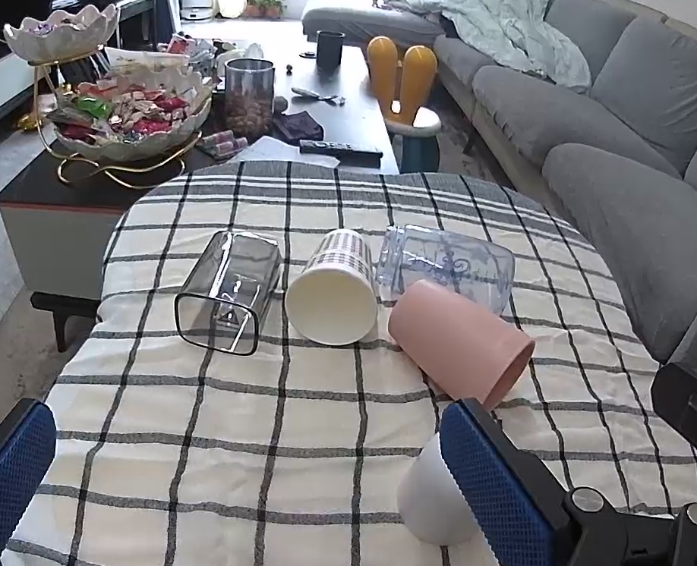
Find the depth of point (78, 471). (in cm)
25.2 cm

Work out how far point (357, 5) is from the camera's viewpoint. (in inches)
93.1 in

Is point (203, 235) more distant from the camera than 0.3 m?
yes

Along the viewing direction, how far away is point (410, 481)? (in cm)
27.6 cm

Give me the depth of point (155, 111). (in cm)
67.9 cm

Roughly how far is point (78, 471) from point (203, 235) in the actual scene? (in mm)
277 mm

